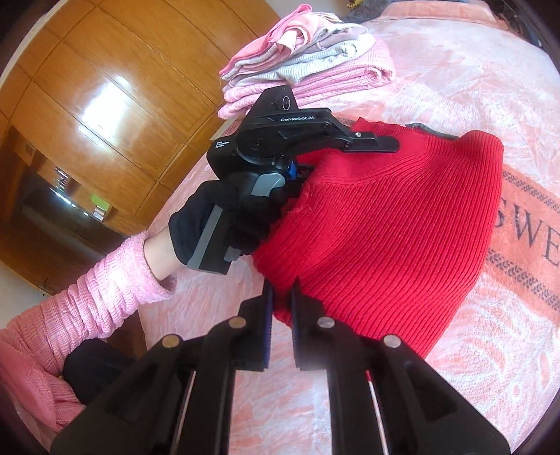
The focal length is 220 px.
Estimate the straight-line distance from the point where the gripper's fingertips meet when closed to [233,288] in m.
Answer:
0.195

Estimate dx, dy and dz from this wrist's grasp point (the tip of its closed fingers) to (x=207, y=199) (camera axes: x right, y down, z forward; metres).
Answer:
(-0.070, -0.065, 0.061)

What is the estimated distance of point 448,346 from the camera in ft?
0.392

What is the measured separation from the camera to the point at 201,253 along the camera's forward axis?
0.174 meters

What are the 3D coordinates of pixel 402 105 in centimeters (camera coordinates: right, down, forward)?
(20.8, -21.2, 28.0)

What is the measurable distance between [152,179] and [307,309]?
179.6 cm

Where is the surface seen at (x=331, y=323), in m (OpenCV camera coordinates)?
(0.021, 0.038, 0.081)

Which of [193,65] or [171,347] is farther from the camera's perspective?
[193,65]

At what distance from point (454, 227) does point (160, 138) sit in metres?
1.801

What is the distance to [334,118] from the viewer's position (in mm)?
149

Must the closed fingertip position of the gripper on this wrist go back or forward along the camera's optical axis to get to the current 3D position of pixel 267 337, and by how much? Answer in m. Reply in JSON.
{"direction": "back", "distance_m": 0.049}

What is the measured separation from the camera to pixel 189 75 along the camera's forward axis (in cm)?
126.3

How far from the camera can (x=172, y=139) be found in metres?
1.443

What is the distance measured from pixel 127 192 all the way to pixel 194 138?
714 mm

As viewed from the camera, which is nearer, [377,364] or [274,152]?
[377,364]

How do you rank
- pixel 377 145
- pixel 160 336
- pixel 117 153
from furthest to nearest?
pixel 117 153 > pixel 160 336 > pixel 377 145

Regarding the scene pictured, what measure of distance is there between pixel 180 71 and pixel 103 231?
63.28 inches

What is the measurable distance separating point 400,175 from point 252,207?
134mm

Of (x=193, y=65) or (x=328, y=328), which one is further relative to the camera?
(x=193, y=65)

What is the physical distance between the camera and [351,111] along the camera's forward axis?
1.127 feet

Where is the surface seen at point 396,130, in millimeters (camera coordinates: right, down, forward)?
(151, -130, 232)

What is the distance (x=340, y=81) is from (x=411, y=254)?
40.7 cm

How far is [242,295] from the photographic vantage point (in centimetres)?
28.7

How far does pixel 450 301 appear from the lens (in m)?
0.109

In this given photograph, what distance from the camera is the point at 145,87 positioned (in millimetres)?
1104

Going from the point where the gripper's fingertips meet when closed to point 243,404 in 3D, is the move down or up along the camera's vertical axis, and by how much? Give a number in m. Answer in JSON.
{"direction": "down", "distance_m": 0.181}

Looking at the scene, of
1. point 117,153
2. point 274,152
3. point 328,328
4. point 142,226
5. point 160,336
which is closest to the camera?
point 328,328
